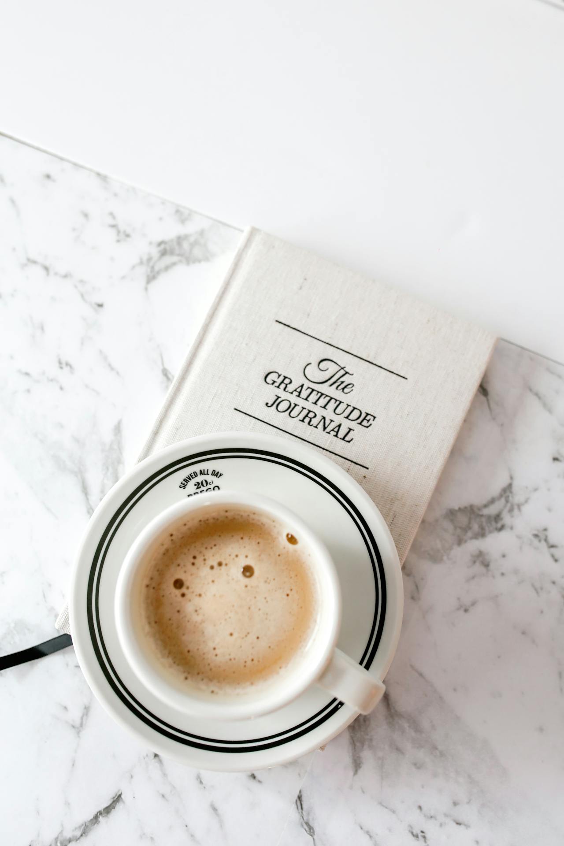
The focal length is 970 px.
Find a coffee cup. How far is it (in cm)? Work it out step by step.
Position in the image: (236, 600)
Edges: (135, 544), (376, 704)
Apparent span = sqrt((376 - 135)^2 + (704 - 544)^2) = 289 px
True span ≈ 12.6 cm
Depth = focal length * true span / apparent span = 970 * 12.6 / 289 = 42.3 cm
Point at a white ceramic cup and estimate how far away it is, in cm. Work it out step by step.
Position in the image: (298, 671)
Edges: (123, 567), (381, 694)
Apparent span = sqrt((381 - 123)^2 + (694 - 567)^2) = 288 px
True span ≈ 12.2 cm
Depth = focal length * true span / apparent span = 970 * 12.2 / 288 = 41.1 cm
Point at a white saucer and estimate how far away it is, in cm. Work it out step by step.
Position in the image: (319, 511)
Edges: (149, 744), (319, 455)
Apparent span = sqrt((319 - 149)^2 + (744 - 455)^2) = 335 px
True span ≈ 15.1 cm
Depth = focal length * true span / apparent span = 970 * 15.1 / 335 = 43.7 cm
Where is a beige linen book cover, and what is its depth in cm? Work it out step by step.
Position in the image: (331, 374)
Edges: (172, 306), (462, 418)
Apparent span = sqrt((462 - 172)^2 + (418 - 306)^2) = 311 px
True span ≈ 15.4 cm
Depth = focal length * true span / apparent span = 970 * 15.4 / 311 = 48.0 cm
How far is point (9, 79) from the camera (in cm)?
50.3
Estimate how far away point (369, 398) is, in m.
0.48
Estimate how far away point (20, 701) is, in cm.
48.6
